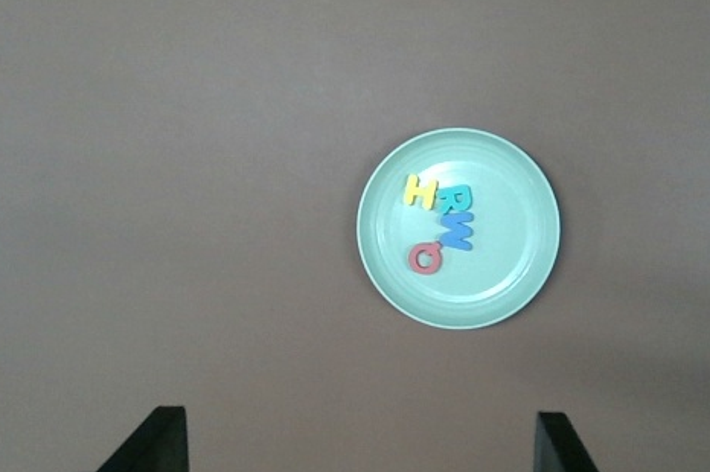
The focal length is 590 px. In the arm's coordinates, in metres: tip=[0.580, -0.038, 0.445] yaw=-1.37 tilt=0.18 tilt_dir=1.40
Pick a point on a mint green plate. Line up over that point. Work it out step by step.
Mint green plate: at (483, 283)
Spot straight below the gripper: (462, 267)
Error right in the picture ≈ 0.021 m
Error up in the picture ≈ -0.018 m
Picture right, in the arm's axes = (cos(yaw), sin(yaw)) = (cos(-1.37), sin(-1.37)) = (0.199, -0.980)
Picture up, in the arm's axes = (-sin(yaw), cos(yaw)) = (0.980, 0.199)
Move = error right × picture right + error up × picture up = 0.021 × (0.199, -0.980) + (-0.018) × (0.980, 0.199) = (-0.013, -0.024) m
Target = tip + move = (0.580, -0.038) + (-0.013, -0.024) = (0.567, -0.062) m
Length of the move = √((-0.013)² + (-0.024)²) = 0.027 m
Lined up before the move (within 0.02 m)? 0.027 ≥ 0.02, so no
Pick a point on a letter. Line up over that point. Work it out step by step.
Letter: at (430, 250)
Spot straight below the gripper: (462, 267)
Error right in the picture ≈ -0.033 m
Error up in the picture ≈ 0.017 m
Picture right, in the arm's axes = (cos(yaw), sin(yaw)) = (cos(-1.37), sin(-1.37)) = (0.199, -0.980)
Picture up, in the arm's axes = (-sin(yaw), cos(yaw)) = (0.980, 0.199)
Move = error right × picture right + error up × picture up = -0.033 × (0.199, -0.980) + 0.017 × (0.980, 0.199) = (0.010, 0.036) m
Target = tip + move = (0.580, -0.038) + (0.010, 0.036) = (0.590, -0.002) m
Length of the move = √(0.010² + 0.036²) = 0.037 m
Lined up before the move (within 0.02 m)? 0.037 ≥ 0.02, so no
